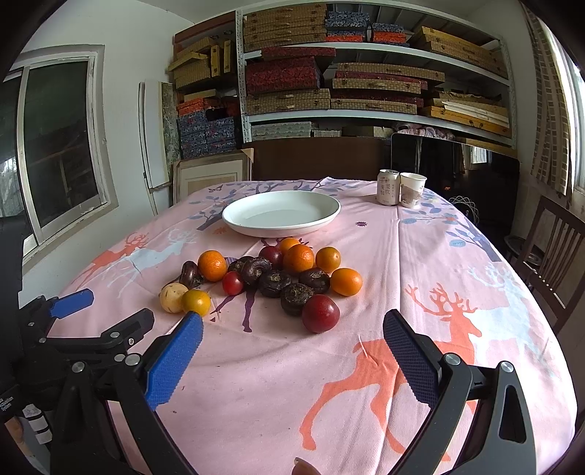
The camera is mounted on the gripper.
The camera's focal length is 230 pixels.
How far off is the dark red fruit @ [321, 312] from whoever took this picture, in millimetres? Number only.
215
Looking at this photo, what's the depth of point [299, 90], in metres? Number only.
1.105
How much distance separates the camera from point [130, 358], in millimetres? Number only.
62
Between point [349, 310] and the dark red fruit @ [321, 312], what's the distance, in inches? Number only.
2.2
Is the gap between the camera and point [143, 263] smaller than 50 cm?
yes
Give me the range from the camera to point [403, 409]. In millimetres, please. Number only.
135
